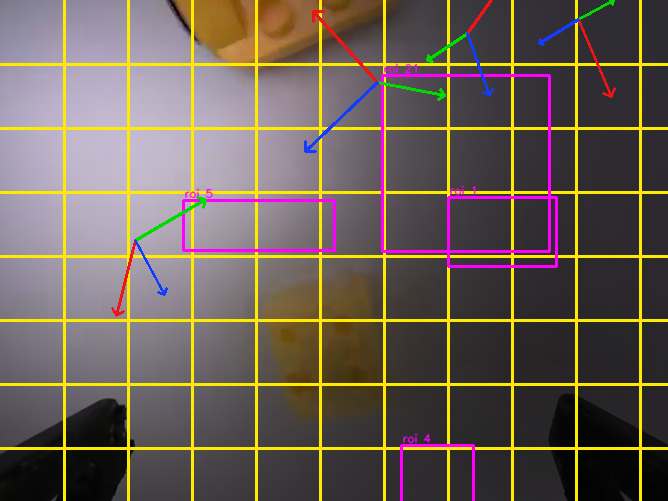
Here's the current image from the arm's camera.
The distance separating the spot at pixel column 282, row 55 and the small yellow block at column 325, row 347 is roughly 8.2 centimeters.
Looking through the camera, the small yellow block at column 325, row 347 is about 13.0 centimeters away.
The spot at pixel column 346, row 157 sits 13.5 centimeters from the camera.
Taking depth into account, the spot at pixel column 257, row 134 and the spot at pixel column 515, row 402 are 12.3 centimeters apart.
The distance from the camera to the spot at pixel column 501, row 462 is 15.4 centimeters.
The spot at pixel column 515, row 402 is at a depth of 14.9 centimeters.
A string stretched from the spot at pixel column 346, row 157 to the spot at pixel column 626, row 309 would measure 10.1 centimeters.
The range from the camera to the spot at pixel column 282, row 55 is 11.8 centimeters.
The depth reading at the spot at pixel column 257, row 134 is 13.7 centimeters.
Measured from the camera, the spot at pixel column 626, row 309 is 13.7 centimeters away.
